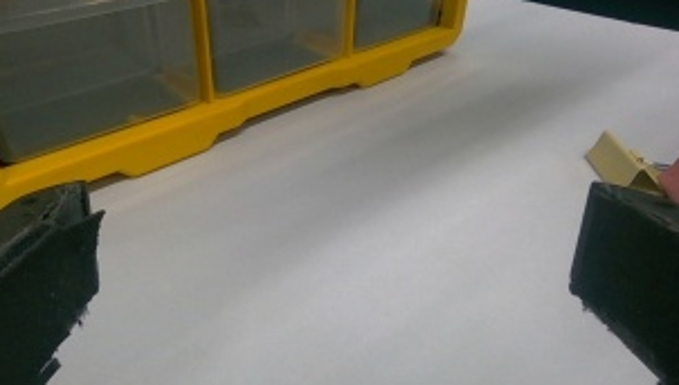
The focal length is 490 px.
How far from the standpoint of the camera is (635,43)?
1.613 feet

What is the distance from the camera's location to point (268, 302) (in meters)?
0.205

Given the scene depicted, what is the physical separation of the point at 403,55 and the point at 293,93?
0.369 feet

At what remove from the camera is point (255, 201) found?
25.9 centimetres

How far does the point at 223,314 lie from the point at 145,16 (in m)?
0.156

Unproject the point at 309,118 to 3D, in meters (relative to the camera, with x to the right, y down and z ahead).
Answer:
(-0.022, -0.052, 0.337)

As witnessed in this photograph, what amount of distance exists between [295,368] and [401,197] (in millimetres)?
119

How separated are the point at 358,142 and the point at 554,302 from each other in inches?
5.77

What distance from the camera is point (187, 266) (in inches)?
8.57

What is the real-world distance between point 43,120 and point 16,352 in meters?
0.202

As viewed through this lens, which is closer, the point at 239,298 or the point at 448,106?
the point at 239,298

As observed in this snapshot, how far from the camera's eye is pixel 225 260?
0.731 feet

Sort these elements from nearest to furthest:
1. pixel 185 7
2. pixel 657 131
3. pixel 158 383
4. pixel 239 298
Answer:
pixel 158 383 → pixel 239 298 → pixel 185 7 → pixel 657 131

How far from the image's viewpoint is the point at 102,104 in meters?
0.248

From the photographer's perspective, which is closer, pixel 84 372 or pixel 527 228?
pixel 84 372

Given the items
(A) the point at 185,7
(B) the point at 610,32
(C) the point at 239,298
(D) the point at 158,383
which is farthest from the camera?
(B) the point at 610,32

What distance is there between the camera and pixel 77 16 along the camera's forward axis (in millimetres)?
206

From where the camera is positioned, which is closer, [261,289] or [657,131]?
[261,289]

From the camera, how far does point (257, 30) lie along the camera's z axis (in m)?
0.296

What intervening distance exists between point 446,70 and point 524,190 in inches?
6.62

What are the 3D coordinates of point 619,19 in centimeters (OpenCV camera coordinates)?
(31.9, -20.0, 58.2)

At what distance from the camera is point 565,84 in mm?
405

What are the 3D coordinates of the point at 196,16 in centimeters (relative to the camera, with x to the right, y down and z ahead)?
(-7.9, -9.7, 25.9)
